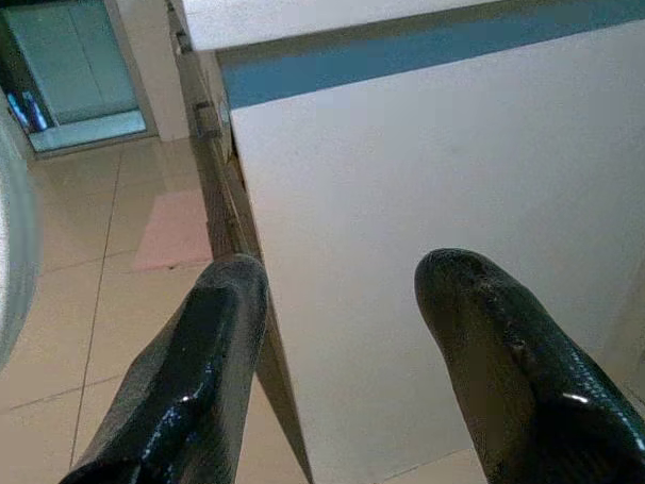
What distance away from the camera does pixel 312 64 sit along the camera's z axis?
34.4 centimetres

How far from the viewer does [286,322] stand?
0.50m

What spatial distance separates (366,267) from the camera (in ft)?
1.61

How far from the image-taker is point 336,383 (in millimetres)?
594

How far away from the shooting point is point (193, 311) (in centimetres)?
7.2

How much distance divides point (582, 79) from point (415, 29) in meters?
0.21

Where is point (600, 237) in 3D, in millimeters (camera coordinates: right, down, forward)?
(392, -6, 610)

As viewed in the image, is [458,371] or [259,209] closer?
[458,371]

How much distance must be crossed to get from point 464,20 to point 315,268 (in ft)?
0.89

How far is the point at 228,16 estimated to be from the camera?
0.29 m

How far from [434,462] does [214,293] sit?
0.90 m

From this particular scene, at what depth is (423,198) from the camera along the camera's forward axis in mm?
461

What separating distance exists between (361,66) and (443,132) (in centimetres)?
11.5

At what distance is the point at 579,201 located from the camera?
55.0 cm

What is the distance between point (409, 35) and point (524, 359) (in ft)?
1.15

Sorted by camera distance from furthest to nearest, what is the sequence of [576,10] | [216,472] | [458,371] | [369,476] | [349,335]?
[369,476]
[349,335]
[576,10]
[458,371]
[216,472]

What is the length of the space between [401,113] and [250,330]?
352 millimetres

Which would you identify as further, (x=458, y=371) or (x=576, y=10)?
(x=576, y=10)

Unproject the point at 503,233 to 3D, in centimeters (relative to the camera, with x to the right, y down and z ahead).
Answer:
(22.4, -1.1, 53.5)

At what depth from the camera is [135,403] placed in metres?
0.06

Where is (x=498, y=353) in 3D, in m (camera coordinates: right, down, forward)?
(0.028, 0.018, 0.069)

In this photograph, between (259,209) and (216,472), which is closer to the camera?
(216,472)

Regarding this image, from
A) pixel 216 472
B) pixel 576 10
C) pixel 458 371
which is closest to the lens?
pixel 216 472
